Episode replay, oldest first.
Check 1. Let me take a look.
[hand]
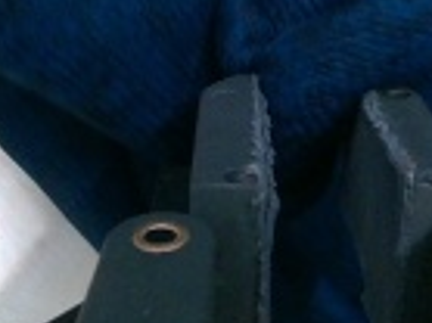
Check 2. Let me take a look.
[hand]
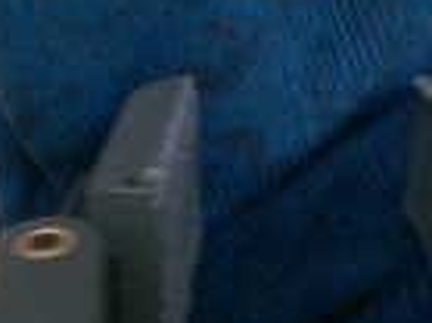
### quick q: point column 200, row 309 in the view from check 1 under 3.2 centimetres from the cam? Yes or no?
No

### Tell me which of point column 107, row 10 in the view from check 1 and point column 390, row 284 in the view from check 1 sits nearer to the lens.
Point column 390, row 284 in the view from check 1

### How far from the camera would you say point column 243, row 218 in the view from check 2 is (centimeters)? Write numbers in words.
Twelve centimetres

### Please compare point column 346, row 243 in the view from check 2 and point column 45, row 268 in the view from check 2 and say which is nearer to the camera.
Point column 45, row 268 in the view from check 2

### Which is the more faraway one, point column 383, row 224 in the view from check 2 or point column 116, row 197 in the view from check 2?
Point column 383, row 224 in the view from check 2

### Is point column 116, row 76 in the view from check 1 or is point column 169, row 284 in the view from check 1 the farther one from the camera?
Point column 116, row 76 in the view from check 1

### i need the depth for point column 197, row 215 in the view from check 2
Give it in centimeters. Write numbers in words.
Eleven centimetres

